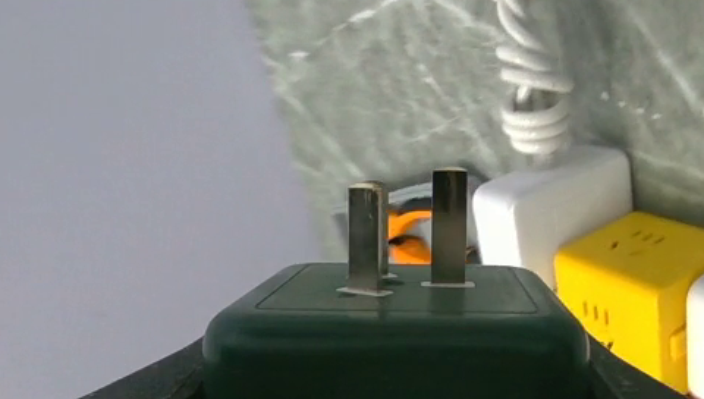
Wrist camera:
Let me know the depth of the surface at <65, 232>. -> Its depth is about 21.5 in.
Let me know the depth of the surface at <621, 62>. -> Its depth is about 11.3 in.
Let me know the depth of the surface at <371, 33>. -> Its depth is about 17.8 in.
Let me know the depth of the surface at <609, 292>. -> Its depth is about 10.0 in.
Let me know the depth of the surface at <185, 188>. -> Its depth is about 23.4 in.
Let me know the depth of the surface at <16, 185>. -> Its depth is about 20.7 in.
